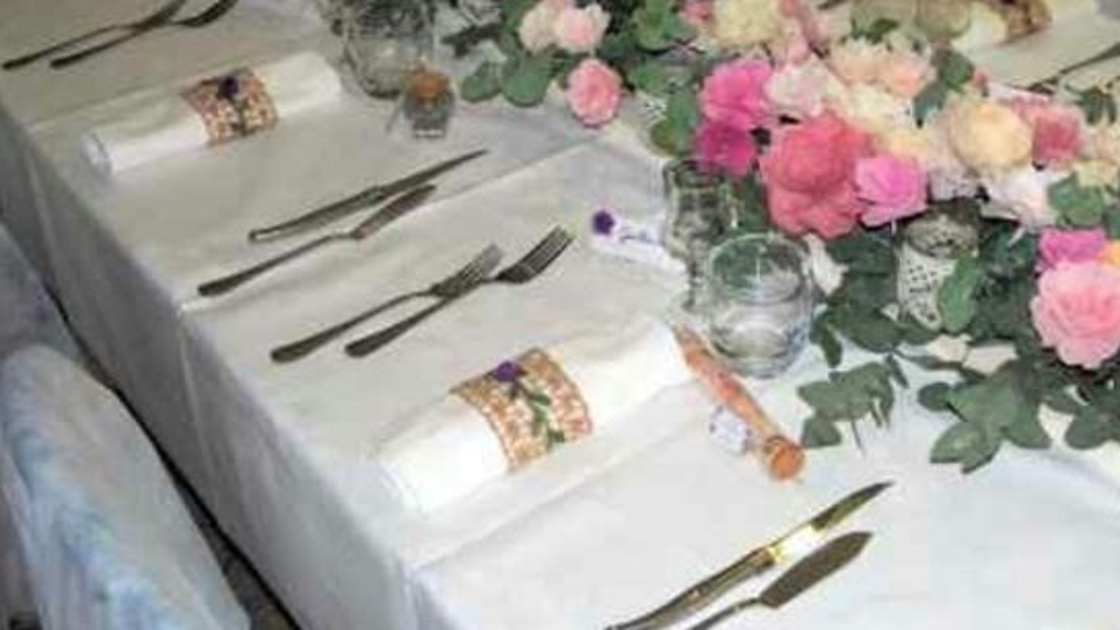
Operator: What distance is the white napkin with lace band near (526, 410) from the camera at?
Robot: 1.39 metres
Operator: From this vantage point, how far off is the silver fork near (429, 291)?
Robot: 1.53 metres
Operator: From the camera, how far is the silver knife near (744, 569)?
Robot: 1.31 metres
Operator: If I drew a straight line from pixel (262, 223) to the silver fork near (429, 291), how long would it be?
Robot: 0.16 metres
Operator: Say the depth of pixel (79, 182).
Robot: 1.68 metres
Operator: Work out how far pixel (441, 281) is from the camera's viewpoint.
Robot: 1.55 metres
Operator: Could you estimate how far pixel (736, 132) is from the camera?
Robot: 1.50 metres
